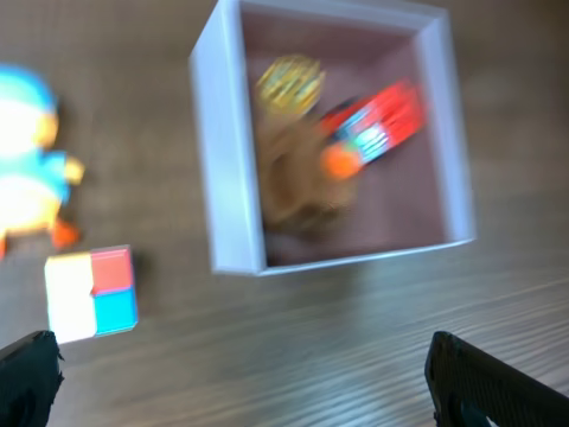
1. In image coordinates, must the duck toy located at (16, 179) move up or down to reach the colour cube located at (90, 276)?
down
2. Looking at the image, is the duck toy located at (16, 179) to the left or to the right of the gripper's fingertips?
left
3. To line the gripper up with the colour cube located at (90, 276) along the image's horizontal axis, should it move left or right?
left
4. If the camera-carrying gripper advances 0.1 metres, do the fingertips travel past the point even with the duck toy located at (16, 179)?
No
